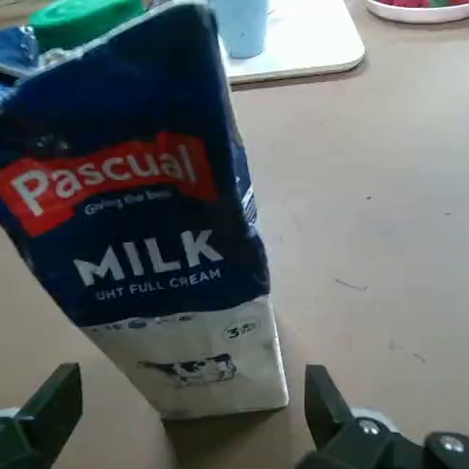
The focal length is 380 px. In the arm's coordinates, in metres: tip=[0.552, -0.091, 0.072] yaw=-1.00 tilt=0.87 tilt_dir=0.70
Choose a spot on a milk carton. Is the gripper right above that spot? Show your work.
Milk carton: pixel (147, 224)
Going straight down, the gripper lands at: (196, 368)
Gap right in the image ≈ 0.002 m
Gap up in the image ≈ 0.006 m
Image right, in the arm's axes = (cos(yaw), sin(yaw)) = (cos(-1.00), sin(-1.00)) = (0.540, -0.841)
Image up, in the arm's axes = (-sin(yaw), cos(yaw)) = (0.841, 0.540)
Move = gap right × image right + gap up × image up = 0.002 × (0.540, -0.841) + 0.006 × (0.841, 0.540) = (0.006, 0.002) m
Goal = tip + move = (0.552, -0.091) + (0.006, 0.002) = (0.558, -0.089) m
Length of the move = √(0.006² + 0.002²) = 0.006 m
Lined up (within 0.02 m)? 0.006 < 0.02, so yes
